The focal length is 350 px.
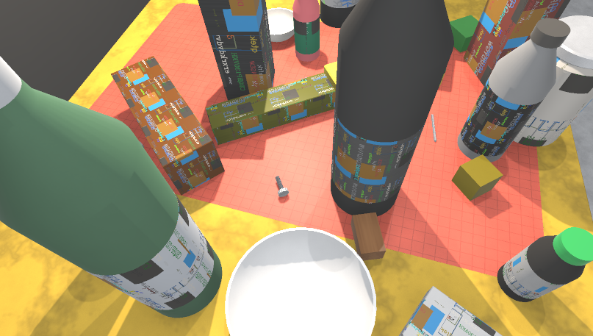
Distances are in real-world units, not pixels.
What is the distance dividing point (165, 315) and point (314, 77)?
374 millimetres

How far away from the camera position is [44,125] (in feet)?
0.58

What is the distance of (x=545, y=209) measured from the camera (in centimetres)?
43.6

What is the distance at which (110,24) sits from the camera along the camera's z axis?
0.74 meters

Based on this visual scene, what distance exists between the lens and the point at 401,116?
287 mm

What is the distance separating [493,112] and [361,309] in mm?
272

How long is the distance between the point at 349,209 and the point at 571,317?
25.6 centimetres

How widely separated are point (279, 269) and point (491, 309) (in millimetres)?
234

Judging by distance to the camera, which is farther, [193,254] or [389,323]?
[389,323]

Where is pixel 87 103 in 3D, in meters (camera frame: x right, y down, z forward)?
(-0.346, -0.107, 0.585)

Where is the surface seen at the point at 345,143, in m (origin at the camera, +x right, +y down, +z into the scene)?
(0.048, -0.024, 0.343)

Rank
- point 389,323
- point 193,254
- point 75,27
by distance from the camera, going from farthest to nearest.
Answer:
point 75,27 → point 389,323 → point 193,254

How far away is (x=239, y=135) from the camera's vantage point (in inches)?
20.47

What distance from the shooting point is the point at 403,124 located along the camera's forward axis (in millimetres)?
296

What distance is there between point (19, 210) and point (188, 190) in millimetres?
288

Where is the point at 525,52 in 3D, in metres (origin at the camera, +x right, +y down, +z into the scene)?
(0.236, -0.119, 0.361)

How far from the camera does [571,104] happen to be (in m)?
0.41

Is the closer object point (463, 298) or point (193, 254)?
point (193, 254)

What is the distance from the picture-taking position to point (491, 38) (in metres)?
0.52

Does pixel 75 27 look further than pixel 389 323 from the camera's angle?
Yes

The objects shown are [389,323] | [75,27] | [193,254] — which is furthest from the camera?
[75,27]

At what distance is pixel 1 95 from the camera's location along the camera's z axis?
0.16 meters

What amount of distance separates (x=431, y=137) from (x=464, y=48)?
207mm
